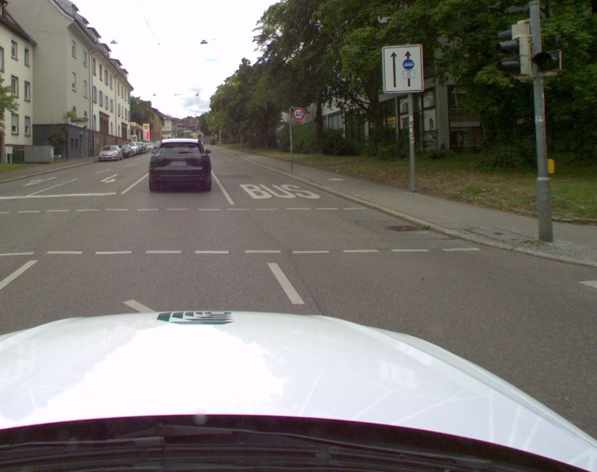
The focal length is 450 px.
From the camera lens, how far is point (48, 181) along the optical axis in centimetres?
1782

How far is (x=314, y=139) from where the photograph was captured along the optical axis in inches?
1303

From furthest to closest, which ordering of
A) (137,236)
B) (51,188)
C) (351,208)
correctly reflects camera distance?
(51,188) → (351,208) → (137,236)

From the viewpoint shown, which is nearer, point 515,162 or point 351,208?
point 351,208

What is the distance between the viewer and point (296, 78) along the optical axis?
84.9ft

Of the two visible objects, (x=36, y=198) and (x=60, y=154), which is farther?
(x=60, y=154)

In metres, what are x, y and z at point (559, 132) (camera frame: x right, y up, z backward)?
(12.72, 5.45, -26.19)

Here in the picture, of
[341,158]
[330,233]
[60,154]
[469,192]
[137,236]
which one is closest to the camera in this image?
[137,236]

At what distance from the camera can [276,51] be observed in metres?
25.2

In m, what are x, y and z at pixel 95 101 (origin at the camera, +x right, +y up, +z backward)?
(-22.27, 14.16, -44.95)

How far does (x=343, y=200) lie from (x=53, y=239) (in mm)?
7694

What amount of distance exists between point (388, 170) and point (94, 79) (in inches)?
1544

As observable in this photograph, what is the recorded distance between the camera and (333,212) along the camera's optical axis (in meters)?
10.5

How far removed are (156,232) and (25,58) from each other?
112 ft

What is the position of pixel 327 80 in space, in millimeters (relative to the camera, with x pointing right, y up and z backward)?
(1553, 8529, -25347)

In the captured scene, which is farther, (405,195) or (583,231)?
(405,195)

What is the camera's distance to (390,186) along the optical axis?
577 inches

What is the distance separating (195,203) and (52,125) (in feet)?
90.4

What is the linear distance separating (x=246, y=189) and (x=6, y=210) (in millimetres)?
7381

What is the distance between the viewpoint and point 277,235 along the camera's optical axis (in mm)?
7776

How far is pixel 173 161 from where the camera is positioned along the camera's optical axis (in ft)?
41.9

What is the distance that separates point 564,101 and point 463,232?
7.82 meters

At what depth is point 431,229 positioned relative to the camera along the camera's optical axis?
8725 millimetres
